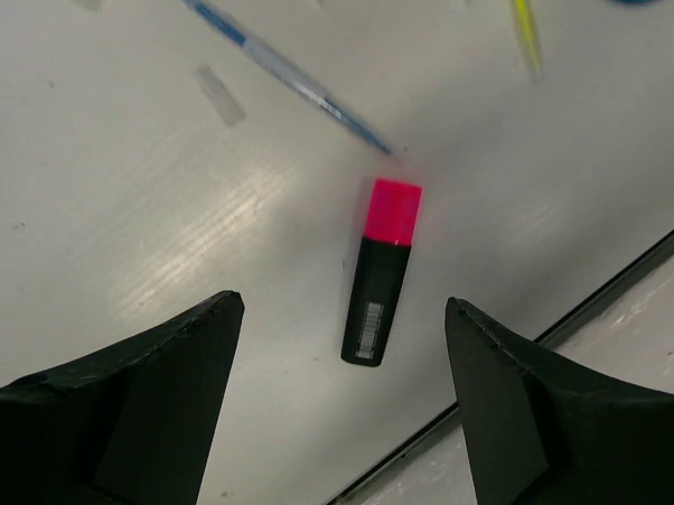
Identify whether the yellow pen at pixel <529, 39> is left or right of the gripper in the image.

right

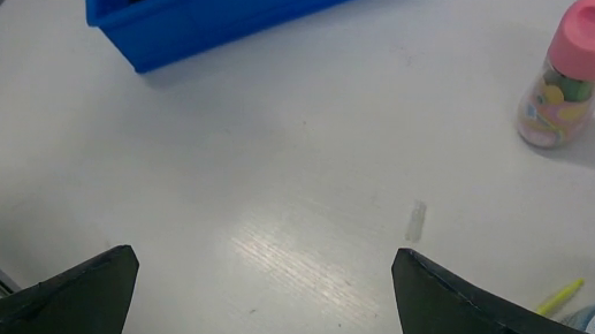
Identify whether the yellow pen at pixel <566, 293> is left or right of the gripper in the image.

right

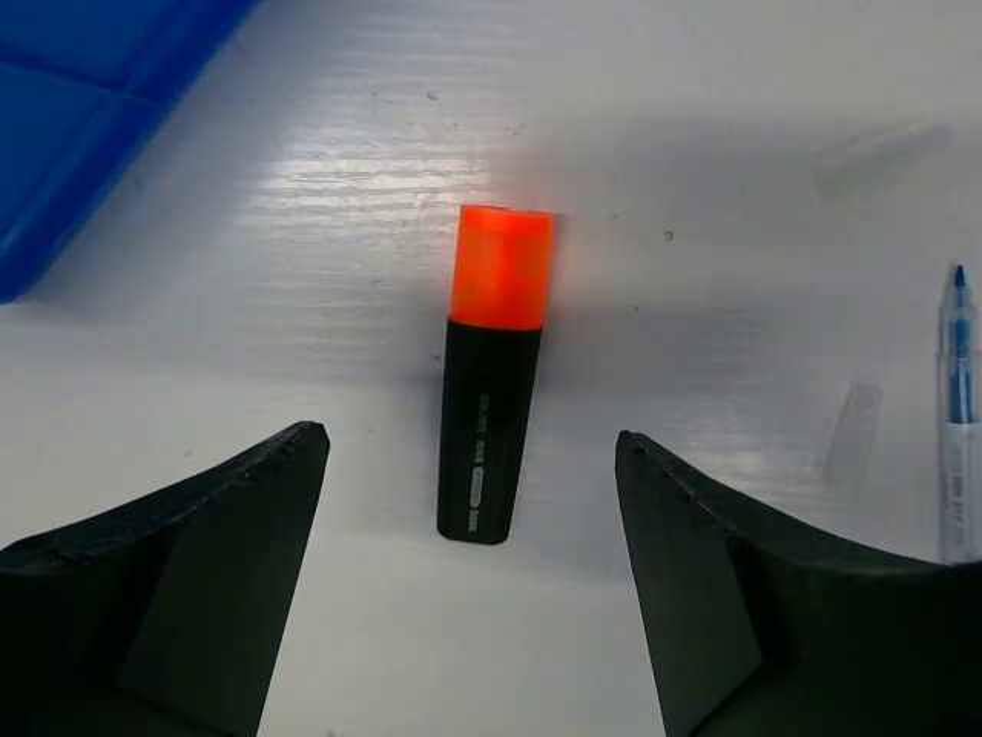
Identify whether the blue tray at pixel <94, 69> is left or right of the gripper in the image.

left

